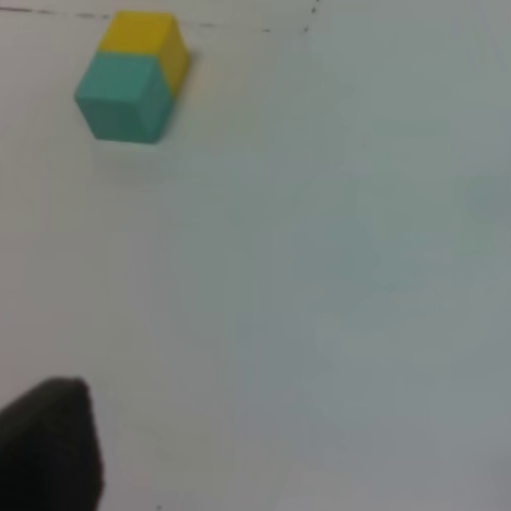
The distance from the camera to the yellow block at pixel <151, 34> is 45.7 cm.
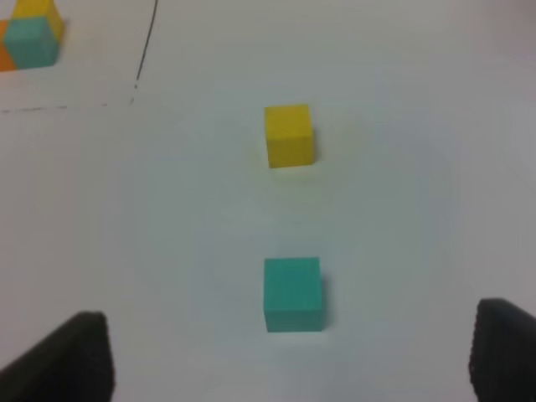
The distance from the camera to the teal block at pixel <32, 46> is 51.1 cm.
